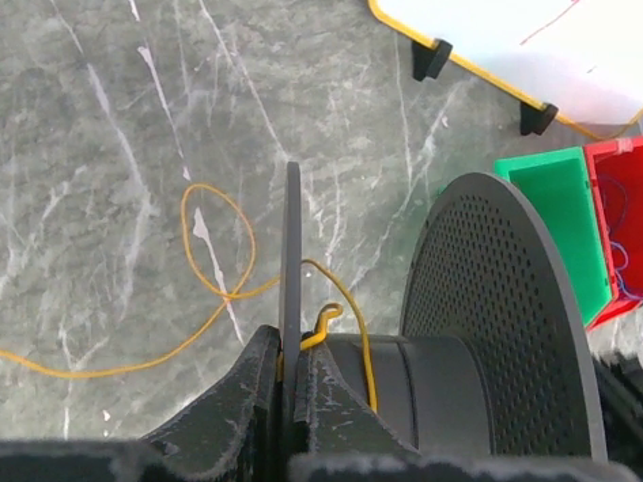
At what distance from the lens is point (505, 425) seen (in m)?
0.158

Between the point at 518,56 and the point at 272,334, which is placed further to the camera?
the point at 518,56

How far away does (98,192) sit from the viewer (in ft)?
1.215

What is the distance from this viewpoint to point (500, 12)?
0.506 metres

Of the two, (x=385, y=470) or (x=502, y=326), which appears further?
(x=502, y=326)

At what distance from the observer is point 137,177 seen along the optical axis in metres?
0.385

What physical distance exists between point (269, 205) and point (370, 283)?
0.107 m

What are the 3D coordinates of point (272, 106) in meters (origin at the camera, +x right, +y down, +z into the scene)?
(-0.037, -0.101, 0.448)

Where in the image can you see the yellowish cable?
(208, 260)

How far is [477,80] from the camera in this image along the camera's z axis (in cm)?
58.1

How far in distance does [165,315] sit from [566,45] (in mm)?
430

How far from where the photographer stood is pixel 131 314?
372 mm

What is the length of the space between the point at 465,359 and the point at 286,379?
0.086 meters

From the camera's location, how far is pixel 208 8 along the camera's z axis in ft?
1.406

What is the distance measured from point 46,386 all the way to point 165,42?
0.779 feet

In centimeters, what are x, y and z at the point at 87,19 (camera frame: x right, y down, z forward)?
(-15.0, -14.1, 38.1)

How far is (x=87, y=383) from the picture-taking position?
352mm

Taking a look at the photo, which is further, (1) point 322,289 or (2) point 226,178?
(1) point 322,289
